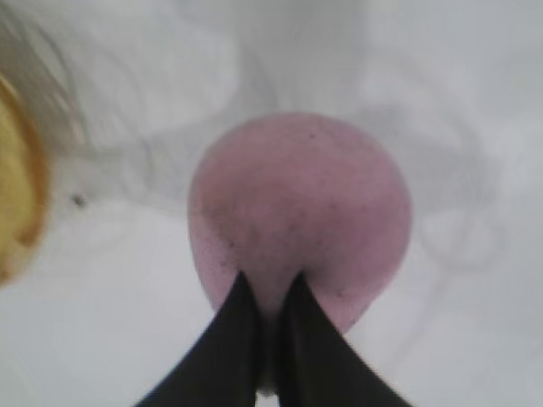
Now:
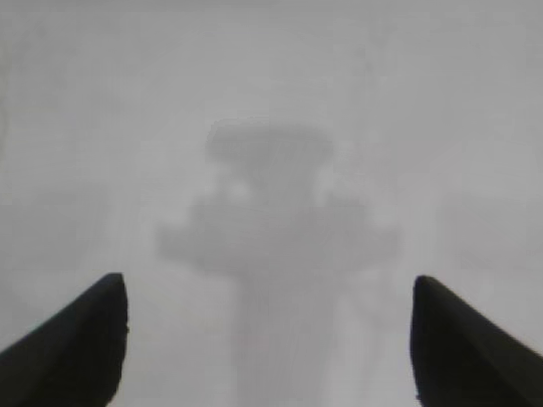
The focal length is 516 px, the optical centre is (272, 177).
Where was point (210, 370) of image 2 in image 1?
out of view
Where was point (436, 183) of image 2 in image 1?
out of view
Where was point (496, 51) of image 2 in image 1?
out of view
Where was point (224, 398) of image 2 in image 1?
out of view
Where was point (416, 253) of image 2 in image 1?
out of view
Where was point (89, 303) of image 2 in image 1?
on the gripper
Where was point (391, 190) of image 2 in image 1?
out of view
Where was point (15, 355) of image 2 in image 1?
on the gripper
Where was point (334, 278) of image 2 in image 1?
out of view
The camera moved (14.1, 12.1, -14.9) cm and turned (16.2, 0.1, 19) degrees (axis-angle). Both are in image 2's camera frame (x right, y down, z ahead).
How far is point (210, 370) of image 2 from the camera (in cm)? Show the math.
Match in image 1: out of view, so can't triangulate
Depth by eye ≈ 37.3 cm
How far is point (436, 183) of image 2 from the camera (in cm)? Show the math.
Match in image 1: out of view, so can't triangulate
Depth by eye ≈ 37.8 cm
